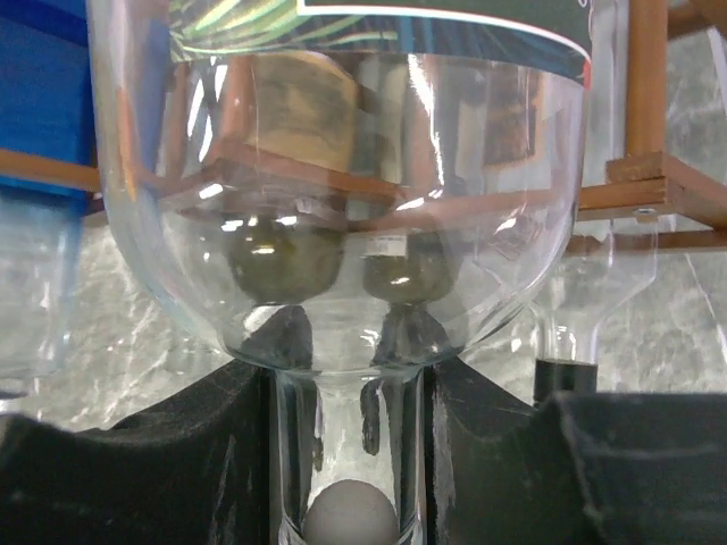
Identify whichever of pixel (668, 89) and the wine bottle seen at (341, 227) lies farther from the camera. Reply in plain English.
Looking at pixel (668, 89) and the wine bottle seen at (341, 227), the one further back is pixel (668, 89).
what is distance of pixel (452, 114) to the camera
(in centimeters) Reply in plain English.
Looking through the camera, pixel (452, 114) is about 7.4 cm away.
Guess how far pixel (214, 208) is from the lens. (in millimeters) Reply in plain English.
Pixel (214, 208) appears at a camera distance of 79 mm.
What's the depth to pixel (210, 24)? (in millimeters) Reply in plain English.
Pixel (210, 24) has a depth from the camera of 71 mm.
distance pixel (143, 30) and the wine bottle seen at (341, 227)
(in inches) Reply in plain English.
Between pixel (143, 30) and the wine bottle seen at (341, 227), the distance is 1.7 in.
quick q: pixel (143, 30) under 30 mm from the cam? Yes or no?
No
